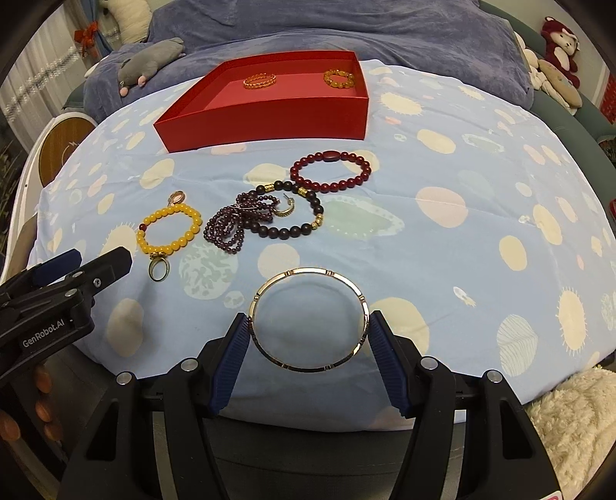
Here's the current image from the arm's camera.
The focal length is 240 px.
nearer the camera? pixel (480, 149) or pixel (251, 260)
Options: pixel (251, 260) | pixel (480, 149)
pixel (251, 260)
What distance separates pixel (251, 260) from pixel (405, 151)?
Options: 4.3 inches | 7.2 inches
7.2 inches
Report the depth value at pixel (405, 151).
Options: 8.3 inches | 2.4 inches | 4.4 inches
8.3 inches
I'm trying to tell which is farther from the camera, pixel (109, 289) or pixel (206, 404).
Options: pixel (109, 289) | pixel (206, 404)
pixel (109, 289)
